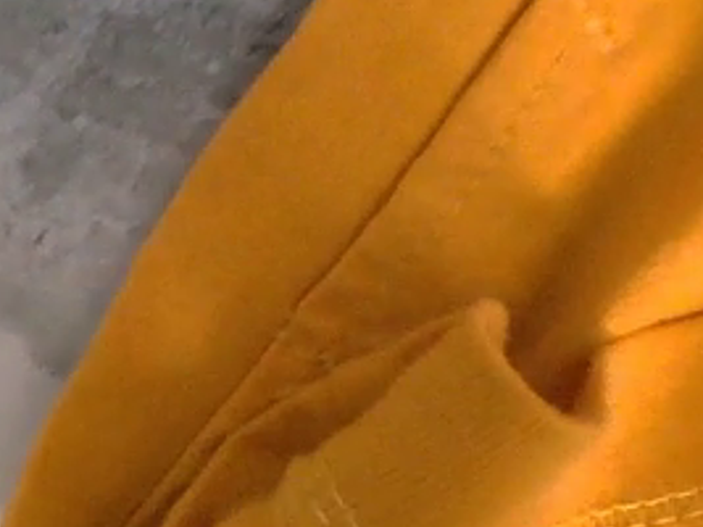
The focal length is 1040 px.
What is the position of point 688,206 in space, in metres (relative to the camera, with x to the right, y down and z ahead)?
(0.028, -0.005, 0.088)

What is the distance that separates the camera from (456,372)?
82 millimetres

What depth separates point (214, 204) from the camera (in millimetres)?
85

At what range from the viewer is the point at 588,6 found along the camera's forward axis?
0.084m

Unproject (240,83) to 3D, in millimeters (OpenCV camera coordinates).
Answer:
(-9, -15, 87)

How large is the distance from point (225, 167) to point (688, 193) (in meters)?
0.039

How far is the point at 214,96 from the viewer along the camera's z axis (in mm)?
86

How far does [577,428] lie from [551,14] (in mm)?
33

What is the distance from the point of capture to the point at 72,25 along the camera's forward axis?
0.264ft

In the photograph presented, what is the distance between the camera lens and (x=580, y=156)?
8.9 centimetres

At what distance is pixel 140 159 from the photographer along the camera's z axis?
3.41 inches

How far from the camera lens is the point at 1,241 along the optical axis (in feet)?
0.281

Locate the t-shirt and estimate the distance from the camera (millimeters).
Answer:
(701, 185), 87 millimeters

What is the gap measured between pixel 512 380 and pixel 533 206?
0.053ft
